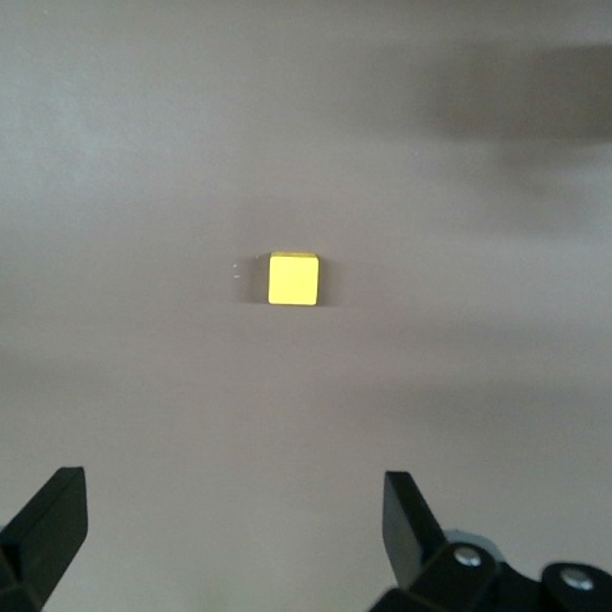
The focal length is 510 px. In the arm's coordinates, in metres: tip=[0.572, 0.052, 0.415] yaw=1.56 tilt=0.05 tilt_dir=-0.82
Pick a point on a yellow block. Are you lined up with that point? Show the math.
Yellow block: pixel (294, 270)
Where the gripper would land: (273, 296)
Offset right in the picture ~ 0.023 m
Offset up in the picture ~ 0.036 m
Picture right, in the arm's axes = (cos(yaw), sin(yaw)) = (cos(1.56), sin(1.56)) = (0.011, 1.000)
Picture up, in the arm's axes = (-sin(yaw), cos(yaw)) = (-1.000, 0.011)
Move = offset right * picture right + offset up * picture up = 0.023 * (0.011, 1.000) + 0.036 * (-1.000, 0.011) = (-0.036, 0.023) m
Goal = tip + move = (0.572, 0.052) + (-0.036, 0.023) = (0.536, 0.075) m
Length of the move = sqrt((-0.036)**2 + 0.023**2) = 0.043 m
Lined up (within 0.02 m)? 0.043 >= 0.02, so no
